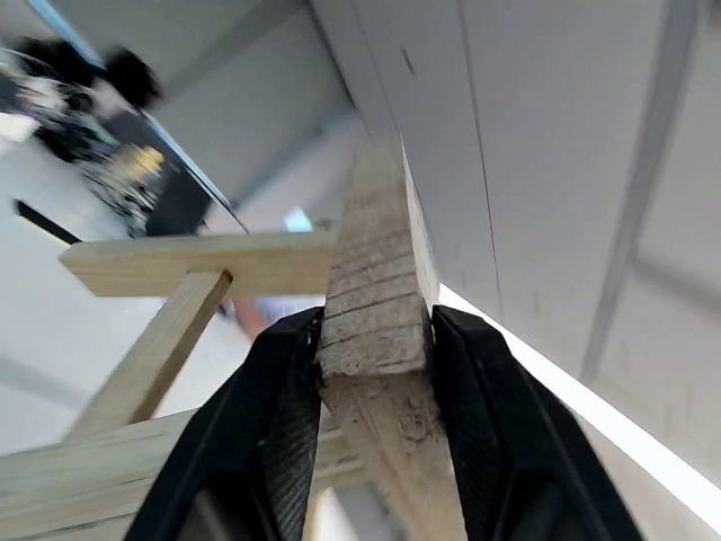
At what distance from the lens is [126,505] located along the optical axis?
8.7 cm

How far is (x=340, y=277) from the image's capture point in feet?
0.330

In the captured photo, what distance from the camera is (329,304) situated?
0.094m

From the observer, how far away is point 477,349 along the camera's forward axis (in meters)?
0.068

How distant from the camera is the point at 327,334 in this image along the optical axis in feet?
0.284

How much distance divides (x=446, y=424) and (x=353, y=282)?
0.146 ft

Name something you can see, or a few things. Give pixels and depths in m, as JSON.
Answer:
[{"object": "crossbar", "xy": [204, 265], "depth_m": 0.186}]

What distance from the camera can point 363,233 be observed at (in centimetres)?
11.4

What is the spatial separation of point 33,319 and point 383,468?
45.0 centimetres

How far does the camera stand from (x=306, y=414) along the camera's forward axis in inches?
2.87

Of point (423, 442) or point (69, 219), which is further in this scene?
point (69, 219)

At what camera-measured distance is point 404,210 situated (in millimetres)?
117

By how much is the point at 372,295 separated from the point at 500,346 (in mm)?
37

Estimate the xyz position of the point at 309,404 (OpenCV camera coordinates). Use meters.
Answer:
(-0.014, 0.025, 0.075)

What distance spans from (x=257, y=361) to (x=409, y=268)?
48mm

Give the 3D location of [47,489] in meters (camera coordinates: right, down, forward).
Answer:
(-0.086, 0.052, 0.088)

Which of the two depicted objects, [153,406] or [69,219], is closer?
[153,406]

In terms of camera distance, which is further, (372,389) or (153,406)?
(153,406)
